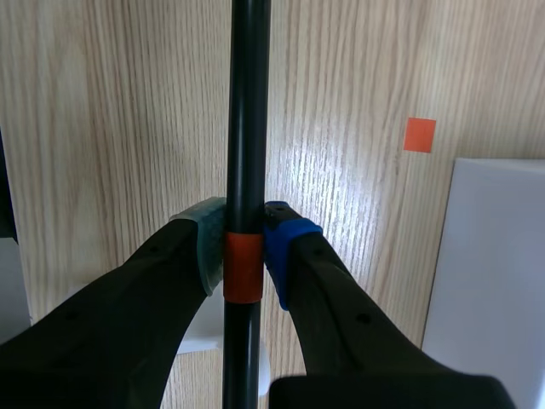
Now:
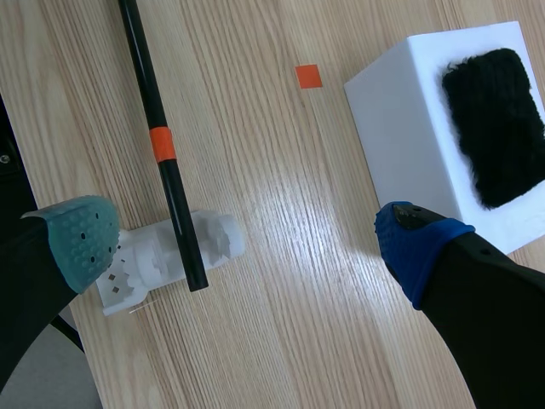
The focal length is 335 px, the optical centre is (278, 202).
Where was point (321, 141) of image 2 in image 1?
[398, 221]
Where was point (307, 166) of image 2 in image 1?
[369, 249]
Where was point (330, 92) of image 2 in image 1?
[436, 162]
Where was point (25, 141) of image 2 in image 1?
[11, 141]
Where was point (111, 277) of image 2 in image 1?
hidden
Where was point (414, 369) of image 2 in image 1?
out of view
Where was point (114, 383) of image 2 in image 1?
out of view
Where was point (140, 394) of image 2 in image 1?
out of view
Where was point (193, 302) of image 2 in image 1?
[184, 372]
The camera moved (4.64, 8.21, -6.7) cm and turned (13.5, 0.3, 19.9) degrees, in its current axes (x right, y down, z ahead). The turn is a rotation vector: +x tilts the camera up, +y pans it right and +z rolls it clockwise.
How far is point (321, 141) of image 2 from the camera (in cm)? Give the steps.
Same point in image 1: (398, 221)
Lens distortion: small
Corrected for the turn = (398, 221) rotated by (-13.5, -0.3, -19.9) degrees = (412, 257)
Disparity in y = 257 - 141 = 116 px
Pixels from centre = 257 - 202 = 55 px
Depth = (focal length · move down - pixels from centre · move ahead) / disparity = (335 · 8.21 - 55 · (-6.7)) / 116 = (2750.35 - (-368.5)) / 116 = 3118.85 / 116 = 26.9 cm
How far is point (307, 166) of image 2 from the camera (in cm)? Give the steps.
Same point in image 1: (369, 249)
Lens distortion: small
Corrected for the turn = (369, 249) rotated by (-13.5, -0.3, -19.9) degrees = (397, 296)
Disparity in y = 296 - 166 = 130 px
Pixels from centre = 296 - 202 = 94 px
Depth = (focal length · move down - pixels from centre · move ahead) / disparity = (335 · 8.21 - 94 · (-6.7)) / 130 = (2750.35 - (-629.8)) / 130 = 3380.15 / 130 = 26.0 cm
